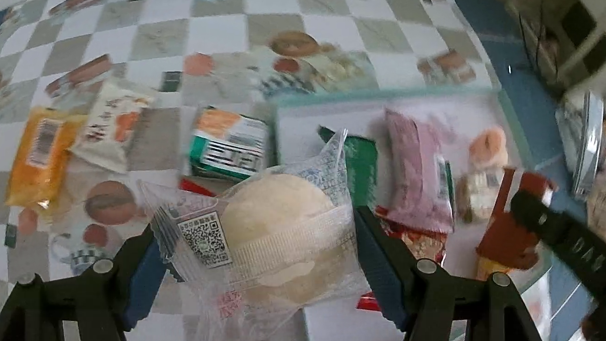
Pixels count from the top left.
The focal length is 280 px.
From the lens, the orange packet @ (38, 167) is about 7 inches away.
The breadth of the green packet @ (228, 142) is about 2 inches.
In camera coordinates, the green packet @ (228, 142) has a depth of 8 inches.
